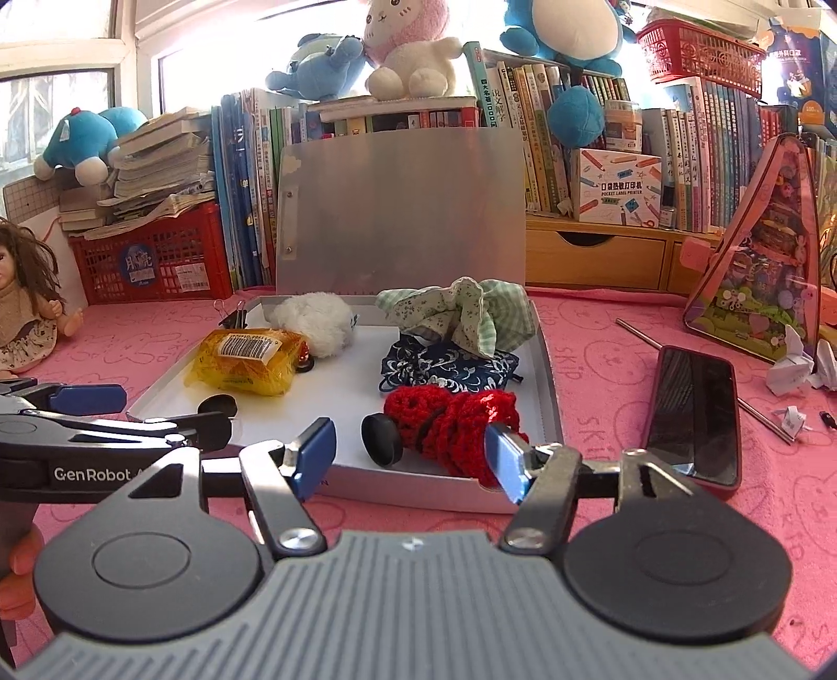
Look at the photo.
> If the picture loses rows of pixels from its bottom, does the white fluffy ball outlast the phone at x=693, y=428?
yes
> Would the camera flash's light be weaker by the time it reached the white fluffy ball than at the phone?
yes
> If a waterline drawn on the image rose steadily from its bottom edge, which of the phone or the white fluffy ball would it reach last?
the white fluffy ball
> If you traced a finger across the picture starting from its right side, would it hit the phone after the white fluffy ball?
no
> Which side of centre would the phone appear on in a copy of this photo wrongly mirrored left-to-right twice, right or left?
right
